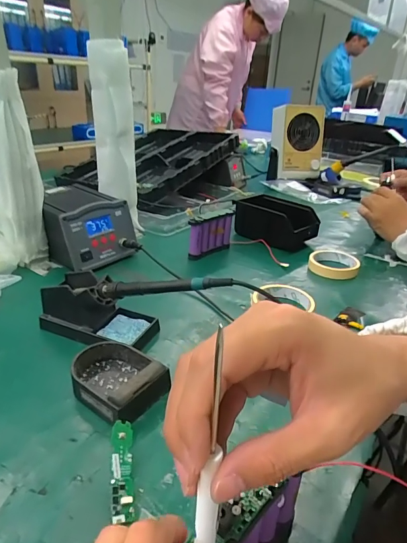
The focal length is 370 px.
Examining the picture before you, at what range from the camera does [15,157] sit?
0.588 m

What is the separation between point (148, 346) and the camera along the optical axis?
1.615 feet

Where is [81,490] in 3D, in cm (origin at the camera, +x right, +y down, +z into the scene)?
(-10.5, 18.8, 32.0)

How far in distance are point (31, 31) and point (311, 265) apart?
100.44 inches

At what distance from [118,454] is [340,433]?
0.231 metres

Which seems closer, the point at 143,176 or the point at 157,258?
the point at 157,258

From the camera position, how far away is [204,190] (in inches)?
43.31

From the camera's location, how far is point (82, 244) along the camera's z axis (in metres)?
0.641

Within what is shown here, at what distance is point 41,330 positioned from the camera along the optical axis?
518 mm

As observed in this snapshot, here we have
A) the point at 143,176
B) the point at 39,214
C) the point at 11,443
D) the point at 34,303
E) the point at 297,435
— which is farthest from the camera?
the point at 143,176

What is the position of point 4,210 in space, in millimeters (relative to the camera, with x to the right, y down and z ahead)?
(-323, -99, 612)

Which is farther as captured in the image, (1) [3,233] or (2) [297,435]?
(1) [3,233]

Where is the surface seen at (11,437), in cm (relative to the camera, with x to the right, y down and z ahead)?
(-18.4, 15.9, 36.0)

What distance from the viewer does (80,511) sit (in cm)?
30.4

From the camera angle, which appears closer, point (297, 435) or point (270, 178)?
point (297, 435)

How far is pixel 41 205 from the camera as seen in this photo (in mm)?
641

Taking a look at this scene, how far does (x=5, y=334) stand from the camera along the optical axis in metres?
0.511

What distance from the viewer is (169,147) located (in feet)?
3.994

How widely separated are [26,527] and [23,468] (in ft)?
0.177

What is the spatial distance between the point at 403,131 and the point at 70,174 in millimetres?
2052

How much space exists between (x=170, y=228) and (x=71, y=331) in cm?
41.9

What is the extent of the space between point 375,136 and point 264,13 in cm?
96.2

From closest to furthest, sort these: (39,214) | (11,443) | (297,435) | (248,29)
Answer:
(297,435) < (11,443) < (39,214) < (248,29)
